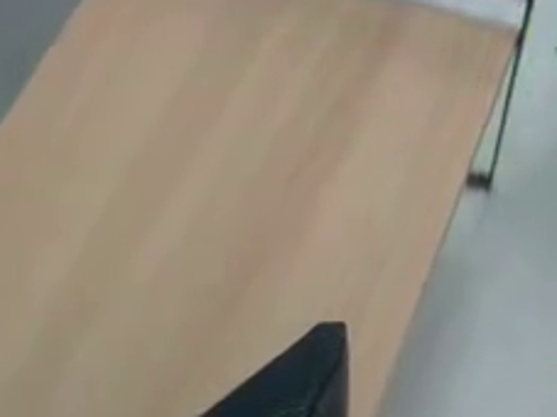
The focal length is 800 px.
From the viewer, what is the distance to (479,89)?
1.111 feet

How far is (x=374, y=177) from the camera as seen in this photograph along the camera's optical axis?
327 millimetres

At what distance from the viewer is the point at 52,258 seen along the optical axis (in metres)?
0.333

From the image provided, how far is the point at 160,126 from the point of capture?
13.93 inches

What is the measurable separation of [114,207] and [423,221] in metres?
0.127

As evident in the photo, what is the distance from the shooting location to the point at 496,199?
482 millimetres

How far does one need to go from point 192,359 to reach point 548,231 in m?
0.258

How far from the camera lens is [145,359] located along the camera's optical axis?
0.307 meters

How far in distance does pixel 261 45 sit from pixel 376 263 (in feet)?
0.390

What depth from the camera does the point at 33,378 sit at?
1.020 ft

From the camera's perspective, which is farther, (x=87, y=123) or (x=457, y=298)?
(x=457, y=298)

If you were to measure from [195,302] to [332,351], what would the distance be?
8.81 inches

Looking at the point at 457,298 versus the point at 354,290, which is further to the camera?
the point at 457,298

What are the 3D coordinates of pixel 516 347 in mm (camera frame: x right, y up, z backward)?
(136, -79, -439)

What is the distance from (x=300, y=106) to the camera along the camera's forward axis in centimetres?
34.7

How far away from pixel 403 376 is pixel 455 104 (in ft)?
0.573

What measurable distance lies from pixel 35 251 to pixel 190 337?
0.250 ft

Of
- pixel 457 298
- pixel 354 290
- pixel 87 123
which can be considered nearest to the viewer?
pixel 354 290

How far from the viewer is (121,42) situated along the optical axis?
0.377m

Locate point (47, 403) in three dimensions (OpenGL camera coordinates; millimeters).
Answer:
(-84, -72, -306)

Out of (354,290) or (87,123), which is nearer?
(354,290)

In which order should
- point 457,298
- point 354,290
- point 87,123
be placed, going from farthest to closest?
point 457,298
point 87,123
point 354,290

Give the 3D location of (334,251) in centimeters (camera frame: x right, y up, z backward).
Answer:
(2.3, -1.7, -31.5)
